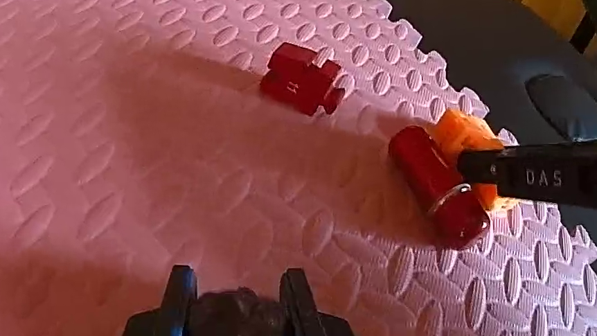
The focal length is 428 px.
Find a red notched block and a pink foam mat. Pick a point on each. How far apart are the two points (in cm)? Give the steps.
Red notched block: pixel (301, 80), depth: about 23.4 cm
Pink foam mat: pixel (73, 128), depth: about 21.6 cm
Gap in the image plane: about 12.7 cm
Depth gap = 23.4 - 21.6 = 1.8 cm
Straight-line distance = sqrt(gap in the image plane^2 + depth gap^2) = sqrt(12.7^2 + 1.8^2) = 12.8 cm
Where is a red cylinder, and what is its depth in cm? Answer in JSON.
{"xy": [436, 187], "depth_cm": 19.6}
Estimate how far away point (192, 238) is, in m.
0.185
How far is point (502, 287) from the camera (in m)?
0.185
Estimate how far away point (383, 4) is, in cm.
36.8
